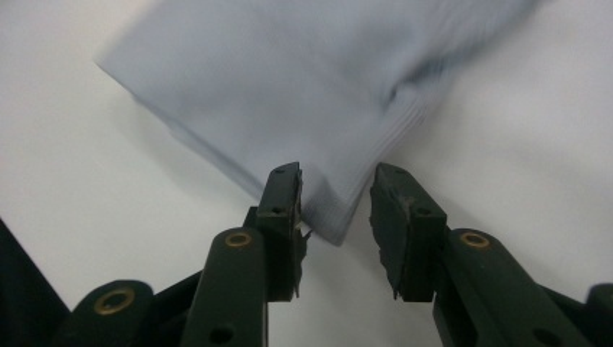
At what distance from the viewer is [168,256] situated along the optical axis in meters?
0.151

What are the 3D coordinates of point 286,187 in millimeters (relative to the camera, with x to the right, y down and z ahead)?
(-5, 4, 90)

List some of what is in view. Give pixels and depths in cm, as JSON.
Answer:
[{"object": "cloth", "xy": [333, 226], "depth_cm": 12.5}]

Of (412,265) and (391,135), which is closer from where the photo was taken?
(412,265)

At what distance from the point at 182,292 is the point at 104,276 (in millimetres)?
117

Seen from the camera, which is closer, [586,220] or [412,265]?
[412,265]

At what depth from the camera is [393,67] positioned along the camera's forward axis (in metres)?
0.147

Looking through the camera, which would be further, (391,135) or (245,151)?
(245,151)

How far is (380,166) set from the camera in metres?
0.105

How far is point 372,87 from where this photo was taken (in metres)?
0.150

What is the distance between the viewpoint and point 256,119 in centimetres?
15.9

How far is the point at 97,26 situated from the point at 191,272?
18.5cm

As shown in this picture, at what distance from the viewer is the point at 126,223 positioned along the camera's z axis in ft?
0.529

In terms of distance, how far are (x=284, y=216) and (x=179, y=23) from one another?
5.86 inches

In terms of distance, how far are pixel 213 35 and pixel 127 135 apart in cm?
7.5

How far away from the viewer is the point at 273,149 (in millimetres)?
153

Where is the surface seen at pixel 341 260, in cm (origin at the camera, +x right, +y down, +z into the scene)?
(1.6, 3.8, 13.7)

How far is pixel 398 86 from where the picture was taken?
5.73 inches
